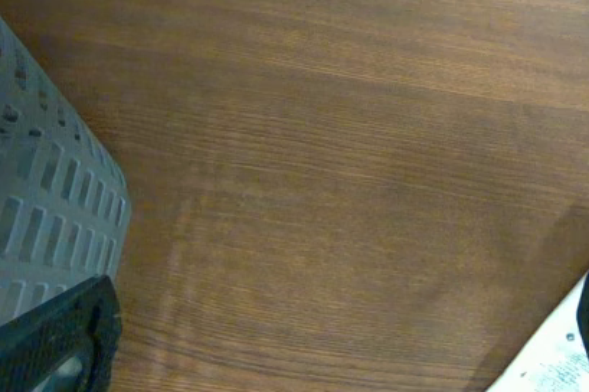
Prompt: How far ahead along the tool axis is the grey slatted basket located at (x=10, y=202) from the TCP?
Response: 11.3 cm

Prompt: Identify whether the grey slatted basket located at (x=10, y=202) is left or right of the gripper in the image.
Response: Left

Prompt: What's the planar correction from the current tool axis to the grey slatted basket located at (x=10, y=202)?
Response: Left by 16.3 cm, down by 5.5 cm

